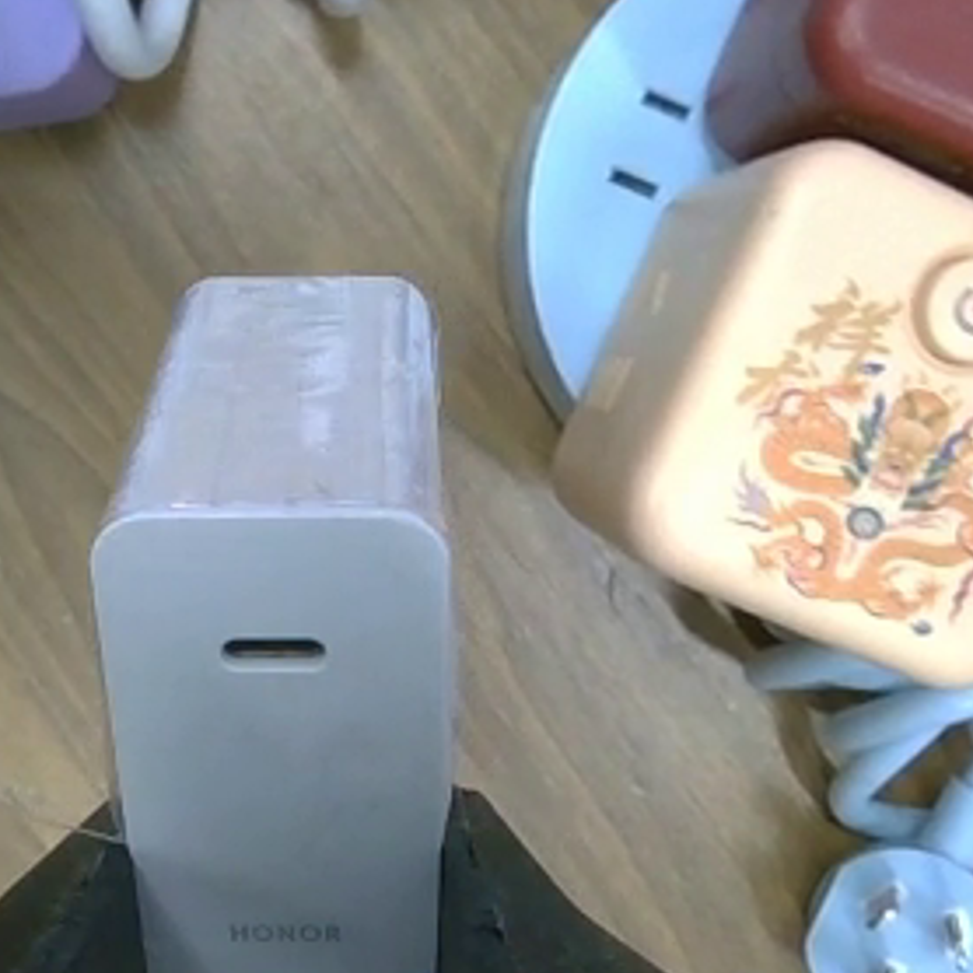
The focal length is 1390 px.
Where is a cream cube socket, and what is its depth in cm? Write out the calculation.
Location: (866, 404)
Edge pixels: (760, 613), (962, 193)
Span in pixels = √((962 − 760)² + (613 − 193)²) = 466 px
Real span ≈ 5.4 cm
Distance = focal length × real span / span in pixels = 1390 × 5.4 / 466 = 16.1 cm
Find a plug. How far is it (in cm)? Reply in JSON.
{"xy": [904, 932], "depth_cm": 25.2}
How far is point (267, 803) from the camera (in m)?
0.120
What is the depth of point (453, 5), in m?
0.238
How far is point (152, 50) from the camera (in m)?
0.211
